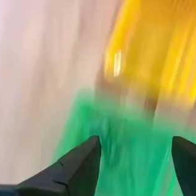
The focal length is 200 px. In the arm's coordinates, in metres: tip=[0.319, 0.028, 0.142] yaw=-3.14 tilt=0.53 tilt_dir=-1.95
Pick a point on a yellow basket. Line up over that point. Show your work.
Yellow basket: at (165, 52)
Spot straight below the gripper: (104, 142)
Gap right in the image ~ 0.086 m
Gap up in the image ~ 0.129 m
Image right, in the arm's axes = (cos(yaw), sin(yaw)) = (cos(-3.14), sin(-3.14)) = (-1.000, -0.002)
Image up, in the arm's axes = (-sin(yaw), cos(yaw)) = (0.002, -1.000)
Move = gap right * image right + gap up * image up = 0.086 * (-1.000, -0.002) + 0.129 * (0.002, -1.000) = (-0.086, -0.129) m
New position = tip + move = (0.319, 0.028) + (-0.086, -0.129) = (0.233, -0.101) m
Length of the move = sqrt((-0.086)**2 + (-0.129)**2) = 0.155 m
Lined up before the move (within 0.02 m)? 0.155 >= 0.02, so no
